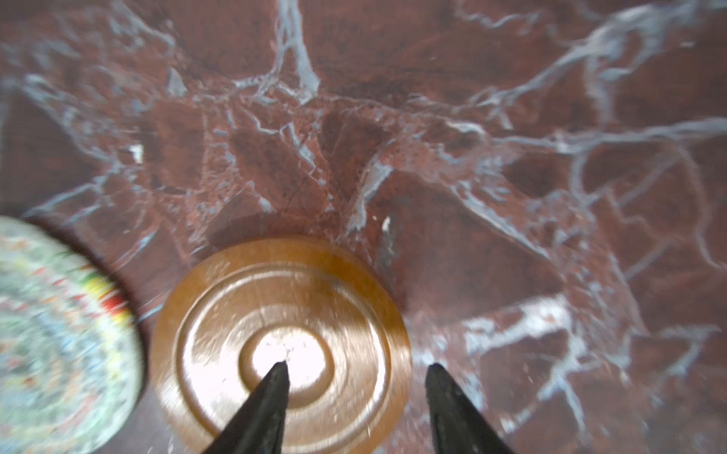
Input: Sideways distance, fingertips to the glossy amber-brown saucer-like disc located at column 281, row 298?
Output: 3 centimeters left
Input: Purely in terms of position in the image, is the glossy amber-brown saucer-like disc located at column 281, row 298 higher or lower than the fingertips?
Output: higher
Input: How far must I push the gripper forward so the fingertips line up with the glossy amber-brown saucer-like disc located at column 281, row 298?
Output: 2 centimeters
